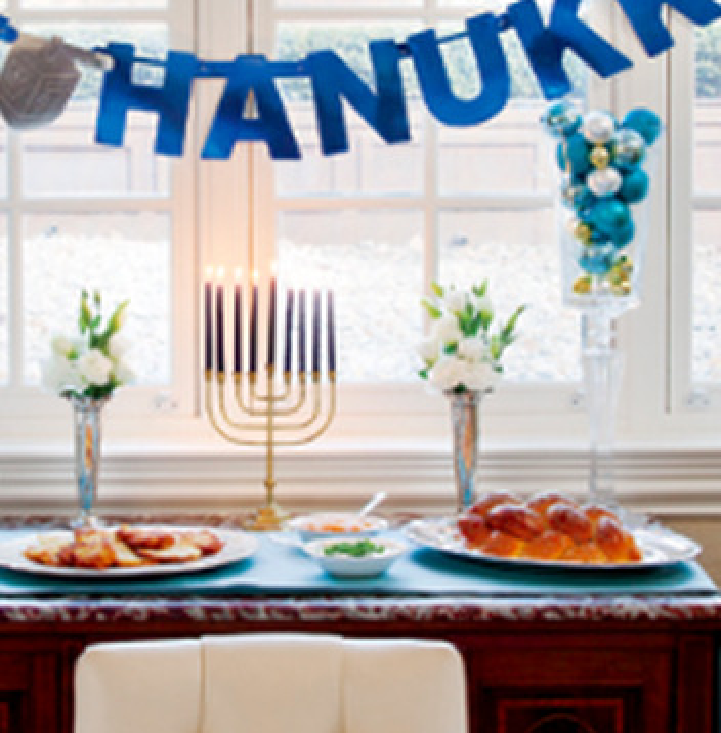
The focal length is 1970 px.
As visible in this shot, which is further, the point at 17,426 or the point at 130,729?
the point at 17,426

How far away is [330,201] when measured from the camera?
10.9 ft

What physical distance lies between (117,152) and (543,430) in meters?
0.85

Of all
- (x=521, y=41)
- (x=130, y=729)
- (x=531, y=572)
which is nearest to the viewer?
(x=130, y=729)

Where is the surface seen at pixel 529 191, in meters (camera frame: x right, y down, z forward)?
(0.28, -0.29, 3.34)

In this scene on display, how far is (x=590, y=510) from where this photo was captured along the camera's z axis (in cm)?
285

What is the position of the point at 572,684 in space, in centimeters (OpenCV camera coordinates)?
(28, 42, 262)

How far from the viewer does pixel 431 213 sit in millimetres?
3339

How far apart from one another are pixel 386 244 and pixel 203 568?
0.85m

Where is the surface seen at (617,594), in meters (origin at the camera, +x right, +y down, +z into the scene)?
(0.34, 0.30, 2.61)

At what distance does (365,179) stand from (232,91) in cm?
28

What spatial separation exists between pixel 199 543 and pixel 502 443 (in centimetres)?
69

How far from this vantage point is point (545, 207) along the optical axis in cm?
335

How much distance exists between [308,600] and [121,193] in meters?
0.99

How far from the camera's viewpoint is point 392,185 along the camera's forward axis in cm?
334

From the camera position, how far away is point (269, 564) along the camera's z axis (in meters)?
2.79

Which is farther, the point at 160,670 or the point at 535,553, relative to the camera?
the point at 535,553

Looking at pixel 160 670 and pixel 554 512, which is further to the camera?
pixel 554 512

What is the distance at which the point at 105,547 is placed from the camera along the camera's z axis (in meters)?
2.72

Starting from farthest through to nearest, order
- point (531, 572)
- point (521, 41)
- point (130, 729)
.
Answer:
point (521, 41), point (531, 572), point (130, 729)

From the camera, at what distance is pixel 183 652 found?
1.96 meters

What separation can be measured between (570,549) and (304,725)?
90cm

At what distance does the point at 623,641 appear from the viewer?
2613 millimetres
